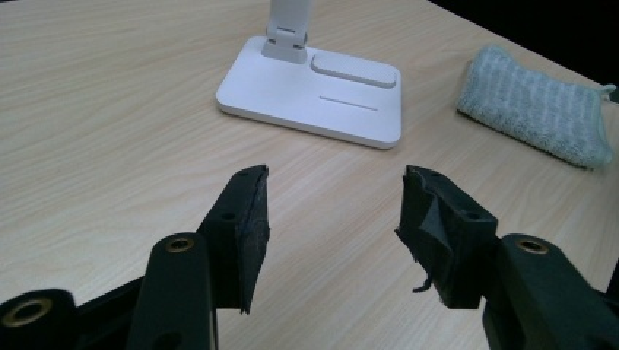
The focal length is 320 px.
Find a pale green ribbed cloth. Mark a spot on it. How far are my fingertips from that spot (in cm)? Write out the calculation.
Where the fingertips would meet: pixel (336, 196), depth: about 11.4 cm
Pale green ribbed cloth: pixel (536, 110), depth: about 33.2 cm
Ahead = object depth - fingertip depth = 33.2 - 11.4 = 21.8 cm
Right of the fingertips: about 23.0 cm
Down from the fingertips: about -7.6 cm
Distance = sqrt(ahead^2 + right^2 + down^2) = sqrt(21.8^2 + 23.0^2 + (-7.6)^2) = 32.6 cm
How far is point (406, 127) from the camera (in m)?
0.311
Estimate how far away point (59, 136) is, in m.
0.243
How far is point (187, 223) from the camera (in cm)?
21.1
